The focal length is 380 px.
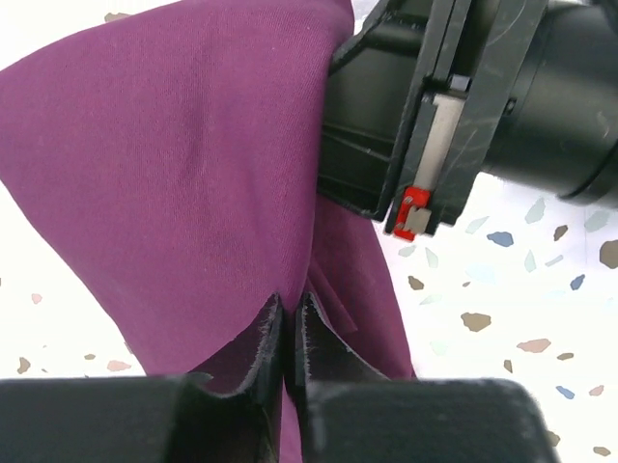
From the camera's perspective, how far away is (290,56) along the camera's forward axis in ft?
0.442

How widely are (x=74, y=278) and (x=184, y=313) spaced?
110mm

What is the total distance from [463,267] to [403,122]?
0.460ft

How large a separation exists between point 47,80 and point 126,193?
0.057 meters

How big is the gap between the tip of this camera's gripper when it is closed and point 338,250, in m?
0.044

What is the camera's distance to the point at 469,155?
109mm

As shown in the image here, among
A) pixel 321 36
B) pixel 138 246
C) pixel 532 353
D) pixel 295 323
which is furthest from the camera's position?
pixel 532 353

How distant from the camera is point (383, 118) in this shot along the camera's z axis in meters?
0.135

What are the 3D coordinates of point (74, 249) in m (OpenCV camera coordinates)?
(-0.132, 0.008, 0.205)

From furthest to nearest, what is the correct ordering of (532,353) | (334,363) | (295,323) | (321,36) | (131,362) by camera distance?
(131,362), (532,353), (321,36), (295,323), (334,363)

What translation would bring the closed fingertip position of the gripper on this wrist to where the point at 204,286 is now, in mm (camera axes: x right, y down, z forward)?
(-49, 3, 45)

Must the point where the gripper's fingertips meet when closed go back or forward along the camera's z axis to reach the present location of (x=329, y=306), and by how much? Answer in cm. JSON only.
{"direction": "forward", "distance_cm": 3.8}

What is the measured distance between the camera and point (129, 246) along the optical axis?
7.62 inches

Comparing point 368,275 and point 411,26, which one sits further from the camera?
point 368,275

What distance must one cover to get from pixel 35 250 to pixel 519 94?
29.3 cm

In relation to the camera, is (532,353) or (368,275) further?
(532,353)

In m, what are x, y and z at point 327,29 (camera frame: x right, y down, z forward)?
(0.005, -0.074, 0.135)

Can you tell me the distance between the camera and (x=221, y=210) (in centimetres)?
17.8

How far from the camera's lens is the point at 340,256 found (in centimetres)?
18.5

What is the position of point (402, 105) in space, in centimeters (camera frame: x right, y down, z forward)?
(3.0, -4.5, 13.1)

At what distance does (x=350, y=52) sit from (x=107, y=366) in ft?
0.937

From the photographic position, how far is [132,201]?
0.600 feet

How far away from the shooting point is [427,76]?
111mm

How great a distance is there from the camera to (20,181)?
0.189 meters

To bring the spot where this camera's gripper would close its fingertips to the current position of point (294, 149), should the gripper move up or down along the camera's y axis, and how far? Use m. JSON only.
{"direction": "up", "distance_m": 0.056}

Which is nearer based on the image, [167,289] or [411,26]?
[411,26]

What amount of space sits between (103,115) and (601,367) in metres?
0.328
